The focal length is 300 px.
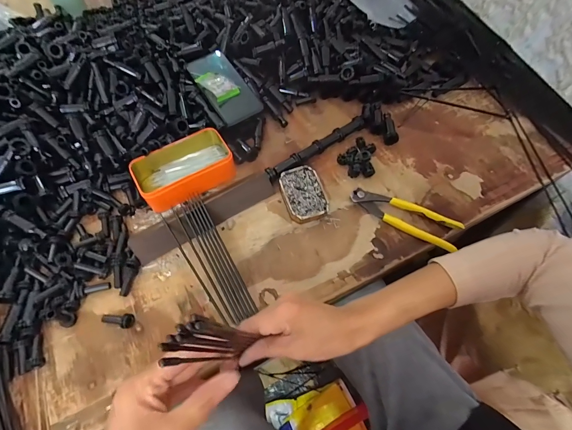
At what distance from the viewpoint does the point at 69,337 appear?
37.7 centimetres

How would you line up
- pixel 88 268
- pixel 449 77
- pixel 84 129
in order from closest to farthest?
pixel 88 268 < pixel 84 129 < pixel 449 77

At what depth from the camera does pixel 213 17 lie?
580mm

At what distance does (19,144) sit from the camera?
0.434m

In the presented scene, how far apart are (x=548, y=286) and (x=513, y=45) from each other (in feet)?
1.619

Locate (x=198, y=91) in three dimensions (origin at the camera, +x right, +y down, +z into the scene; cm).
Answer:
(-15.1, -21.2, 51.8)

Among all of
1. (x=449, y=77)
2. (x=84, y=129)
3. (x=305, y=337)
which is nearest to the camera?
(x=305, y=337)

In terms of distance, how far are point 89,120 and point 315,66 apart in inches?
15.67

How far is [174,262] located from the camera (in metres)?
0.424

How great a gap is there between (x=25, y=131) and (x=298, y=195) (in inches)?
16.90

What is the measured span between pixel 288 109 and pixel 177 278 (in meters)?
0.346

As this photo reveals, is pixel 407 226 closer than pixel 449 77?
Yes

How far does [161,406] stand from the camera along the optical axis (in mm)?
226

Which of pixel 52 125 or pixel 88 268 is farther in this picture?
pixel 52 125

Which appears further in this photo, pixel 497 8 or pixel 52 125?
pixel 497 8

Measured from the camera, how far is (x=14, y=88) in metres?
0.465

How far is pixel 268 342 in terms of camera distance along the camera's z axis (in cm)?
30.6

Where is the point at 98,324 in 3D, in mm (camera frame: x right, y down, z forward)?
(-242, 140, 386)

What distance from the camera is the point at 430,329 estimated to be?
0.689 metres

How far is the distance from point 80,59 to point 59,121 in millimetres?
113

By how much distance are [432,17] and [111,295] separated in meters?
0.755

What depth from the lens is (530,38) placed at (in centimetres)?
51.9

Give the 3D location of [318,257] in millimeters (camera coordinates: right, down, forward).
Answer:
(46, 61, 428)
